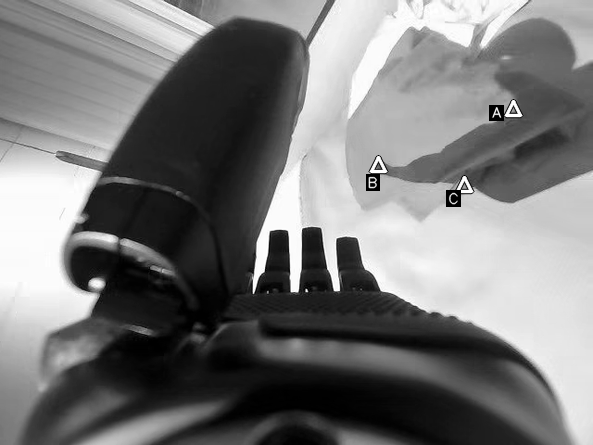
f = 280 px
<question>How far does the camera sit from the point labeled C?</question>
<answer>27.7 centimeters</answer>
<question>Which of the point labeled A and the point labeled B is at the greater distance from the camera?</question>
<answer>the point labeled B</answer>
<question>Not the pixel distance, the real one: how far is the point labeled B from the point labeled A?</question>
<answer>12.1 centimeters</answer>
